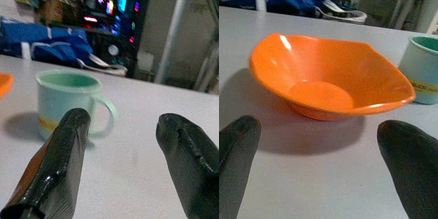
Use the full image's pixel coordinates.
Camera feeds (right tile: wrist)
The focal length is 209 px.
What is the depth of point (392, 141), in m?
0.09
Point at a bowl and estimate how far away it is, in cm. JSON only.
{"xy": [332, 77], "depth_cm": 31.3}
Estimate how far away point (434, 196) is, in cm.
6.4
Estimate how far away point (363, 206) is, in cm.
16.8
